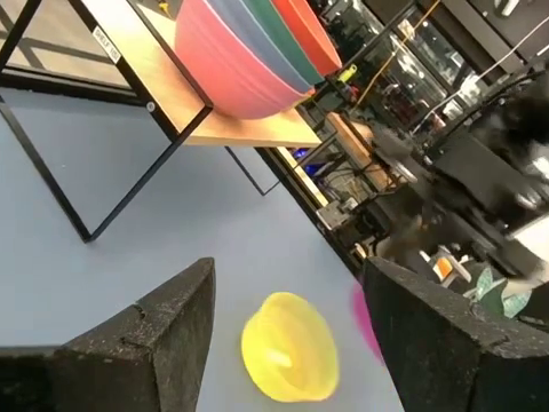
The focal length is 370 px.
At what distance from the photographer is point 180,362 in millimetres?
71

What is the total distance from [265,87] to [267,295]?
0.275 metres

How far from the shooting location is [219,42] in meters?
0.304

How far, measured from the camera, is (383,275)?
9.3cm

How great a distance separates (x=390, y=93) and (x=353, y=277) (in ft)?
9.491

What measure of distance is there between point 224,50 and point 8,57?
233 millimetres

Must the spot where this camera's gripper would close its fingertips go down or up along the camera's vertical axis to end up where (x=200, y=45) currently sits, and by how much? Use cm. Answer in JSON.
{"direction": "up", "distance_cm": 15.6}

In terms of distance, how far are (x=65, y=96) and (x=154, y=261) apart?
0.243 meters

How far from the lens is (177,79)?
0.324 meters

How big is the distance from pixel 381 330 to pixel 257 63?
26.4 cm

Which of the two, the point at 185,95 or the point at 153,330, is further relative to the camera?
the point at 185,95

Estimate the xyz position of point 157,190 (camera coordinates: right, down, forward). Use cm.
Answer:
(-15.0, -2.0, 46.6)

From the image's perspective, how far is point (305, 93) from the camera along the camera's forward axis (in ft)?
1.147

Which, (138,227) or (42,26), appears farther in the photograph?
(42,26)

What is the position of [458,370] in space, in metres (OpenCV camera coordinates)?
(0.032, 0.029, 0.065)

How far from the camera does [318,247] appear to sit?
69.5 centimetres

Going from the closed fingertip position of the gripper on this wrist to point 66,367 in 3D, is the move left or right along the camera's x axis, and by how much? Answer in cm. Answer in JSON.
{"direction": "left", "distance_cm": 2.5}

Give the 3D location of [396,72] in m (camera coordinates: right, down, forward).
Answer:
(1.031, -1.134, 3.205)

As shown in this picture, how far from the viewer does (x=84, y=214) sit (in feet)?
1.170

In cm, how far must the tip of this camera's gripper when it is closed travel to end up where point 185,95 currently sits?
25.1

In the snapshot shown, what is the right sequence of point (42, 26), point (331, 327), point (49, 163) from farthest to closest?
1. point (42, 26)
2. point (331, 327)
3. point (49, 163)

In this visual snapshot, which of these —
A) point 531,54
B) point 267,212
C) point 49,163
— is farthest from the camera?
point 531,54

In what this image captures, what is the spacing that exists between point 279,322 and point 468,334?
38.1cm

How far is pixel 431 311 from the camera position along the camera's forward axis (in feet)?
0.239

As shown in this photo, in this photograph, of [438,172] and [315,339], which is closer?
[438,172]

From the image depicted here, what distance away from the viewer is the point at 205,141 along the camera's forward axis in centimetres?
31.6

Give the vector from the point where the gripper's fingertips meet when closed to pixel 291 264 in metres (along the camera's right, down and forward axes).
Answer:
(0.021, 0.072, 0.475)
